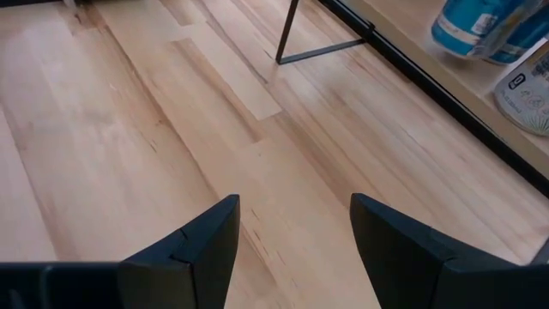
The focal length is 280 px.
gripper lateral delta to the can at x=521, y=91 ... Right by 0.167 m.
forward TCP travel left to the can at x=521, y=91 ... 0.106 m.
jaw tips to the thin black leg at x=283, y=60 forward along the gripper's axis ... 0.351 m.
